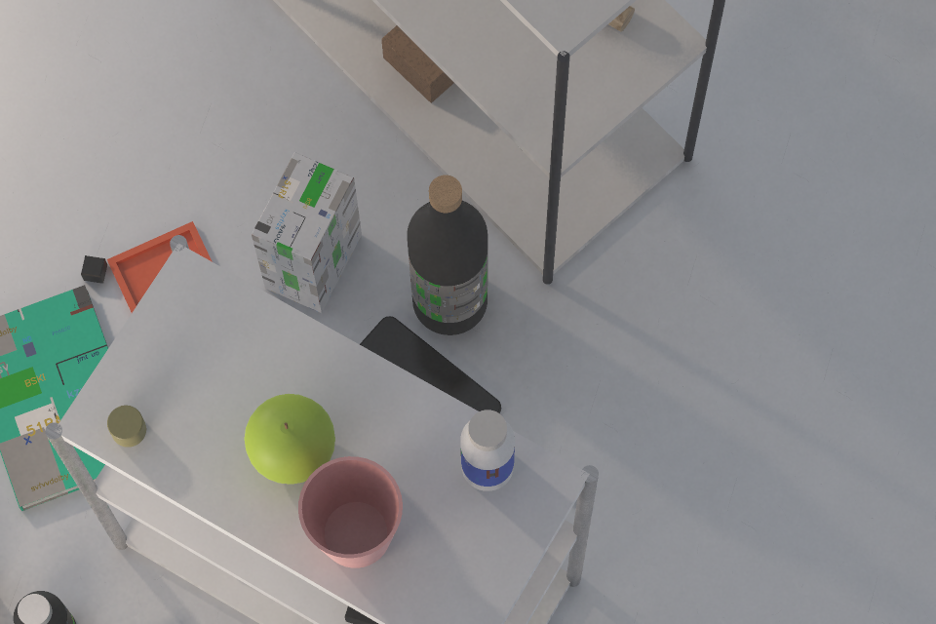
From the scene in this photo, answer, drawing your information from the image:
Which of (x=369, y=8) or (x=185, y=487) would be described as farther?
(x=369, y=8)

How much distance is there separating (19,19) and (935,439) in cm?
104.1

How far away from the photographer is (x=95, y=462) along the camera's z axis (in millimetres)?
2424

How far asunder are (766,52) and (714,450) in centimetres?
43.7

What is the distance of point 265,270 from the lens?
7.999 ft

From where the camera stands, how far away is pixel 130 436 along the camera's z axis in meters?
2.009

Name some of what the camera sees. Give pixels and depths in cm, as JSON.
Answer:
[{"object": "cup", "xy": [351, 510], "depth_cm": 200.8}, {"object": "block", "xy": [94, 269], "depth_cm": 248.4}]

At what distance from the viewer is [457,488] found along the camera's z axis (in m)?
2.017

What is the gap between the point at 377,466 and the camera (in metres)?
1.932

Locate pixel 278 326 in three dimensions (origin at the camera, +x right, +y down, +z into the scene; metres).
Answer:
(-0.159, 0.012, 2.063)

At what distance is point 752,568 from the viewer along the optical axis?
7.880 feet

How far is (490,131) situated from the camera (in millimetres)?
2539

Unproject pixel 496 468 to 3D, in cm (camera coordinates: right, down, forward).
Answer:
(2.3, 12.4, 195.4)

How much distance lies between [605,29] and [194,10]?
524mm

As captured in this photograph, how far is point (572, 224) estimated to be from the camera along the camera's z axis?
2.505 m

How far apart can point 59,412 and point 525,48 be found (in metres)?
0.593

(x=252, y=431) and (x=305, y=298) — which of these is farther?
(x=305, y=298)
